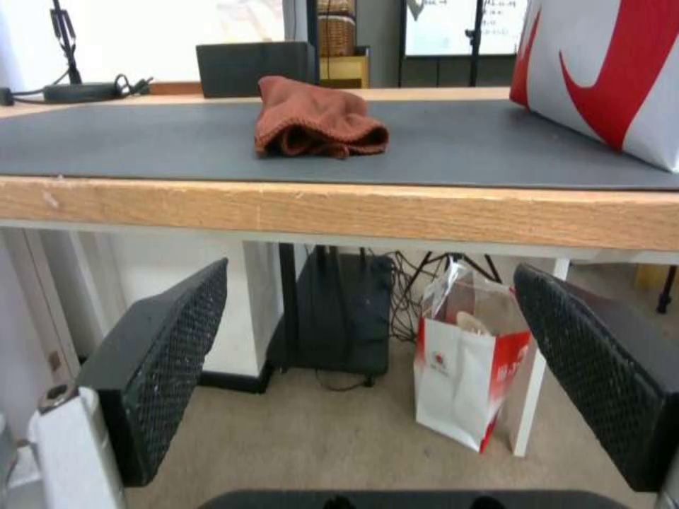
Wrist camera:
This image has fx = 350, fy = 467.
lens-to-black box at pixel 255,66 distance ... 0.70 m.
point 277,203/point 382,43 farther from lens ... Point 382,43.
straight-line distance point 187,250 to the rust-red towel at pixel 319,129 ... 0.90 m.
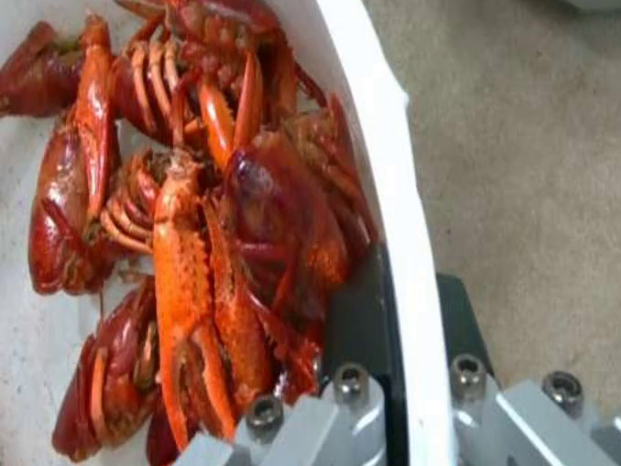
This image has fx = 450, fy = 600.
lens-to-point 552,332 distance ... 0.64 m.
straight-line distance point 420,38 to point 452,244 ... 0.27 m.
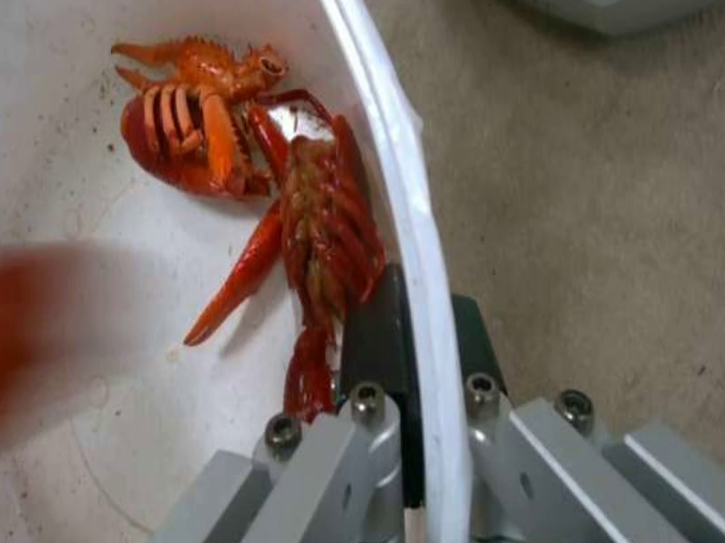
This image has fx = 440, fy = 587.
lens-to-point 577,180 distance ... 0.67 m.
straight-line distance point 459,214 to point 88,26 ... 0.63 m.
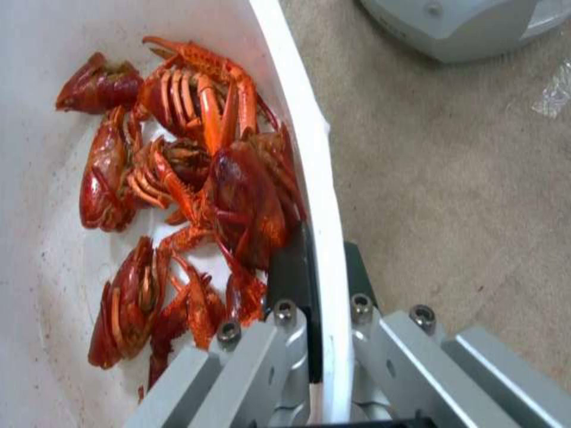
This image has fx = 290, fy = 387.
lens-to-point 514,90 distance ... 0.62 m.
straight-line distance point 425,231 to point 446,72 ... 0.28 m.
